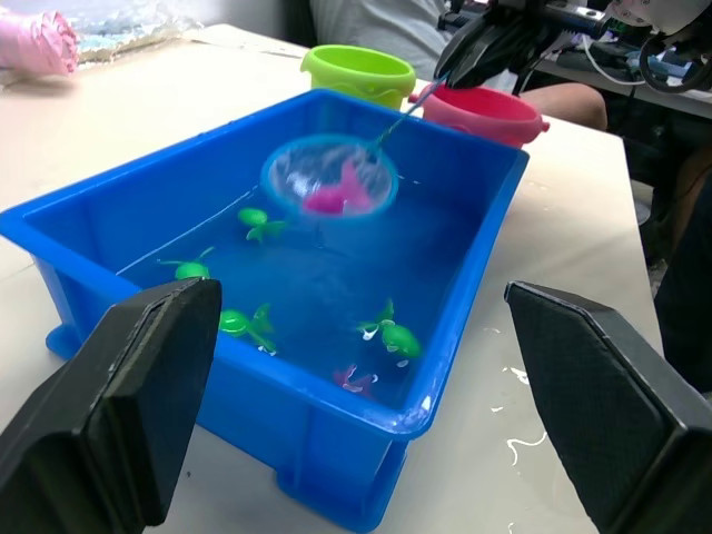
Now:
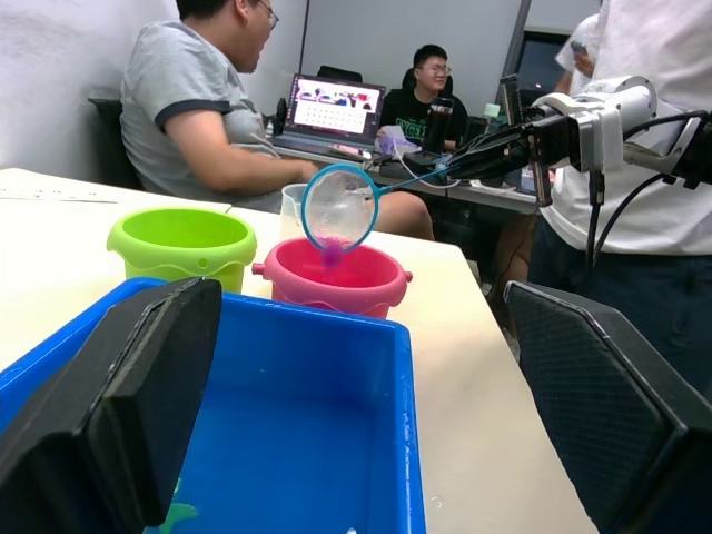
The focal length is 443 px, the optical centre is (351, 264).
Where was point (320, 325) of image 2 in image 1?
[456, 142]
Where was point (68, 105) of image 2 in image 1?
out of view
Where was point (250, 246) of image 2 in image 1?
[410, 80]
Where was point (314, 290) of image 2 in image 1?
[457, 116]
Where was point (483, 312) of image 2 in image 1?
[623, 191]
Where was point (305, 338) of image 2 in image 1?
[442, 152]
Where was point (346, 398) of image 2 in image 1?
[466, 208]
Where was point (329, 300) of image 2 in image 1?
[468, 126]
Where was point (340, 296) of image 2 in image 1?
[478, 122]
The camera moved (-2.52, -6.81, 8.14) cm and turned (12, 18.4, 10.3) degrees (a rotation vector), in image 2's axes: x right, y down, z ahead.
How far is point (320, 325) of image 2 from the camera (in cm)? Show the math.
Match in image 1: (456, 142)
Lens distortion: small
With the camera's turn undone = (456, 142) rotated by (-12, -18.4, -10.3) degrees = (297, 236)
Disparity in y = 236 - 325 = -89 px
Pixels from centre = 236 - 264 = -28 px
Depth = (focal length · move down - pixels from centre · move ahead) / disparity = (443 · (-6.81) - (-28) · 8.14) / (-89) = (-3016.83 - (-227.92)) / (-89) = -2788.91 / (-89) = 31.3 cm
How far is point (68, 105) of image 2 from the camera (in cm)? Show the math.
Match in image 1: out of view, so can't triangulate
Depth ≈ 91.2 cm
